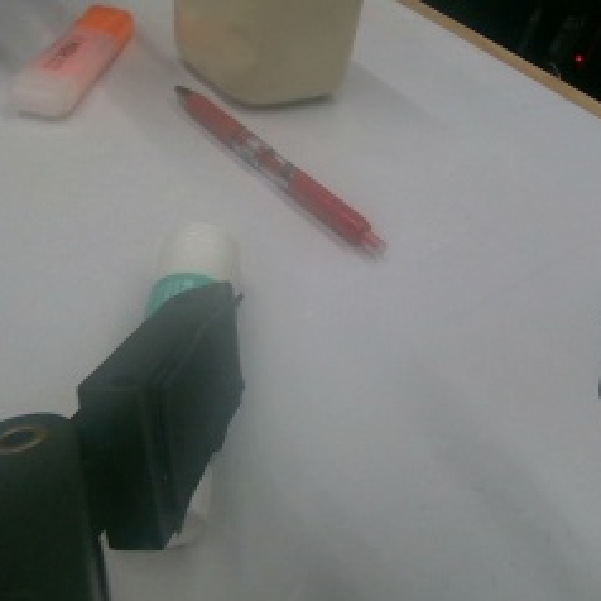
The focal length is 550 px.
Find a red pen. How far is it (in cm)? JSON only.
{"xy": [309, 195], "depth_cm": 23.8}
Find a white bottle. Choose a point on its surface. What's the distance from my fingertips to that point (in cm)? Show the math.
Where the fingertips would meet: pixel (421, 334), depth ≈ 11.2 cm
White bottle: pixel (268, 46), depth ≈ 27.0 cm
Forward = object depth - fingertip depth = 27.0 - 11.2 = 15.8 cm
Right of the fingertips ≈ -6.3 cm
Down from the fingertips ≈ -13.3 cm
Straight-line distance = √(forward² + right² + down²) = √(15.8² + (-6.3)² + (-13.3)²) = 21.6 cm
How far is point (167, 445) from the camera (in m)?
0.068
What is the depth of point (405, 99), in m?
0.356
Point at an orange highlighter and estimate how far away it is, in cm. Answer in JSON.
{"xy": [54, 82], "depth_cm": 24.2}
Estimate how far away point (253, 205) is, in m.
0.235
